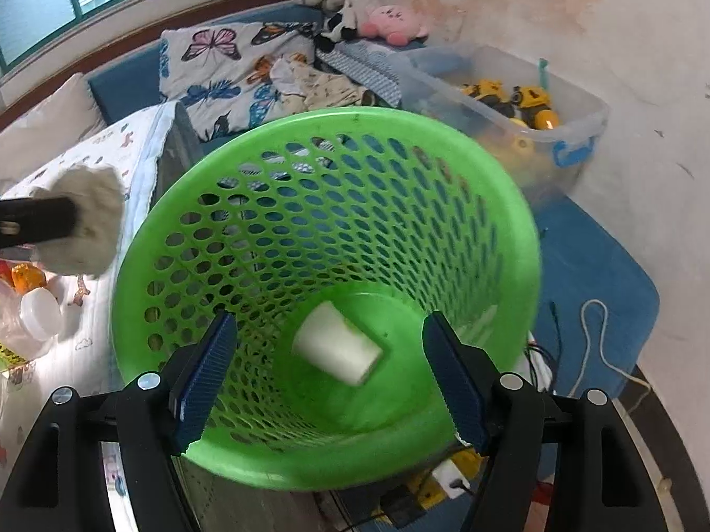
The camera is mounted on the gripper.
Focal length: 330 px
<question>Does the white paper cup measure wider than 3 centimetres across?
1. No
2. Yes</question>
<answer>2. Yes</answer>
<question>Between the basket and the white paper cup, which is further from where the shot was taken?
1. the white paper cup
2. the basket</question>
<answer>1. the white paper cup</answer>
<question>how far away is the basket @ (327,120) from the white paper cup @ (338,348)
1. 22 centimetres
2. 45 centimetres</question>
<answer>1. 22 centimetres</answer>
